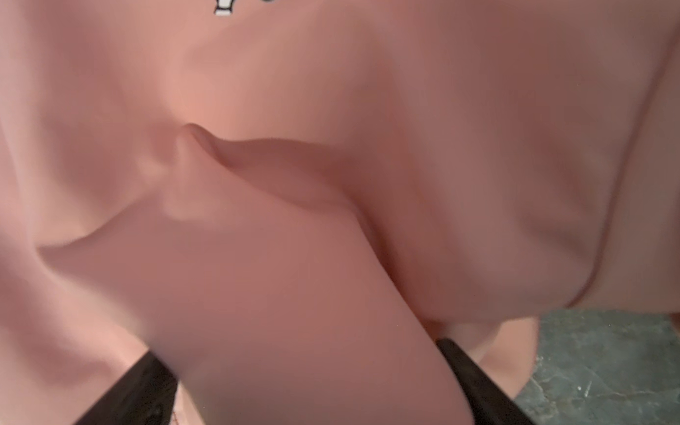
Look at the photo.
Input: Which is closer to where the photo was taken from, pixel [574, 416] or pixel [72, 7]?
Output: Pixel [72, 7].
Input: Measure how far pixel [636, 12] and pixel [218, 2] are from each other. Round it.
Output: 5 inches.
Input: Depth reading at pixel [189, 32]? Round it.
Output: 4 inches.
Input: What distance separates pixel [138, 393] from the camera? Round it.
Output: 3 inches.
Input: Estimate how far from the lens pixel [636, 12] is. Round it.
Output: 4 inches.
Input: Let me know the depth of pixel [13, 61]. Round it.
Output: 3 inches.
Input: Tell me how far into the scene pixel [218, 2] sits, measured from the camera. Round it.
Output: 4 inches.
Input: Can you estimate how far pixel [138, 393] is from pixel [13, 61]? Round it.
Output: 4 inches.
